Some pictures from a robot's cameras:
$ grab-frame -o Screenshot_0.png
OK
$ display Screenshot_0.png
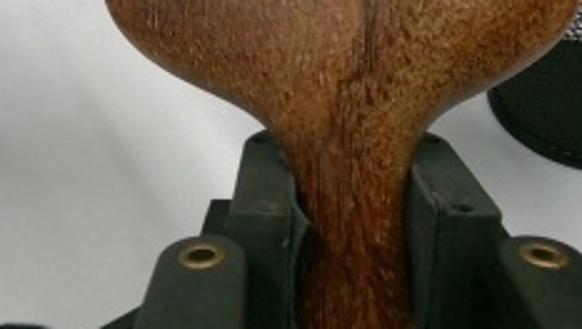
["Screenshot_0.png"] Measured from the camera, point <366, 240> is 3 inches away.
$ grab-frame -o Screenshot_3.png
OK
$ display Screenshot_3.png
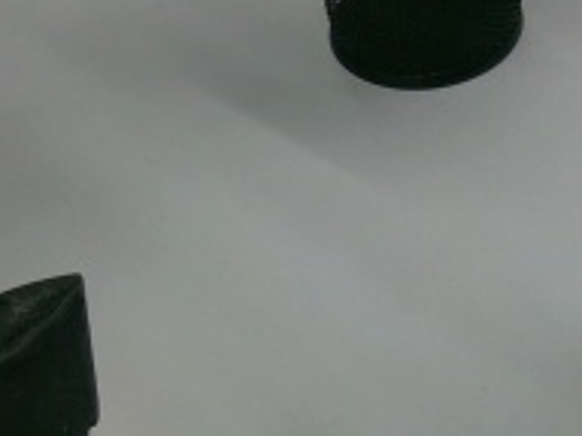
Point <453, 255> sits 8 inches from the camera.
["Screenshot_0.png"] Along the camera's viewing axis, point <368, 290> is 3 inches out.
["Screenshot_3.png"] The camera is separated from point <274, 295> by 9 inches.
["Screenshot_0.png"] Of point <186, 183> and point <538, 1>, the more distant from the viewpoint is point <186, 183>.
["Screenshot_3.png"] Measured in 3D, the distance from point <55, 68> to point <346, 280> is 8 inches.
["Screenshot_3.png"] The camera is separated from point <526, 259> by 8 inches.
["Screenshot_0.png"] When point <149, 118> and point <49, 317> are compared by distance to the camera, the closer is point <49, 317>.
